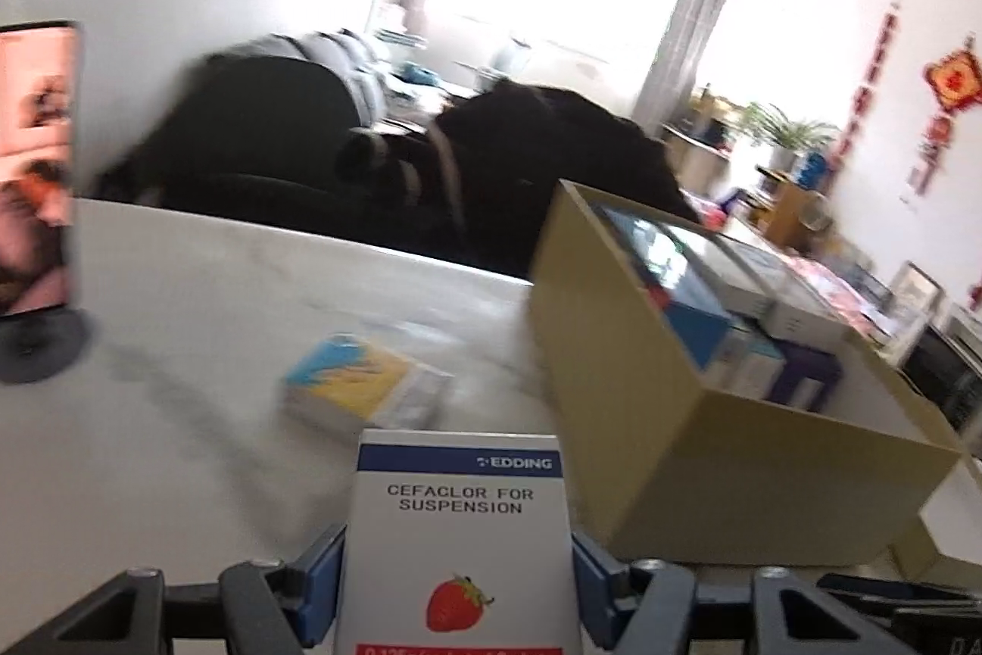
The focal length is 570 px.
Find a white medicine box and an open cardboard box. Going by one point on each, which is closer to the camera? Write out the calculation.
White medicine box: at (459, 544), depth ~ 12.4 cm
Open cardboard box: at (743, 469), depth ~ 23.9 cm
Depths: 12.4 < 23.9
Closer to the camera: white medicine box
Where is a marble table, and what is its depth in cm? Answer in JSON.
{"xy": [212, 361], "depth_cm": 32.6}
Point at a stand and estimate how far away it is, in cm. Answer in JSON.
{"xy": [34, 350], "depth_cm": 27.8}
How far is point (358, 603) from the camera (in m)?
0.11
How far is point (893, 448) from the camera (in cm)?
24.2
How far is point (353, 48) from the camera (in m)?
2.22
